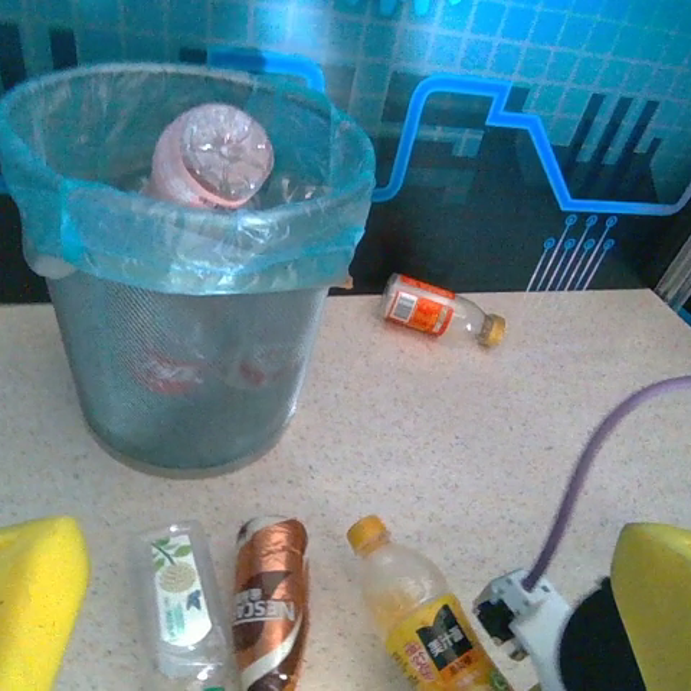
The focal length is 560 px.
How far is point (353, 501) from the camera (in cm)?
52.5
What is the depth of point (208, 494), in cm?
50.2
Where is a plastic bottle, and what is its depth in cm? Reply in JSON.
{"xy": [421, 619], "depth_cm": 36.8}
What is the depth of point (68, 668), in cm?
38.1
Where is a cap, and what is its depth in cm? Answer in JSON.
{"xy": [366, 529], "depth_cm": 44.4}
